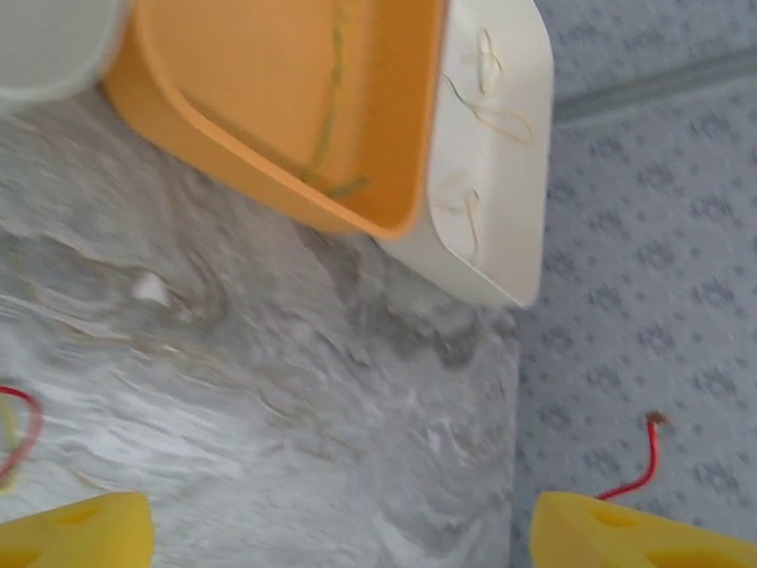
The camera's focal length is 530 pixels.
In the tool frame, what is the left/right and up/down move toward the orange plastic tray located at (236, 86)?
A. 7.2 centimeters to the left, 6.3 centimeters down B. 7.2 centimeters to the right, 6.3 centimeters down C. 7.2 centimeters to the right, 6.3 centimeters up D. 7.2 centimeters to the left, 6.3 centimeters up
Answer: D.
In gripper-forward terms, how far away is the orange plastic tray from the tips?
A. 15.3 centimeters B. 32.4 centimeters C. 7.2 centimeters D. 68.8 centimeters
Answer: B.
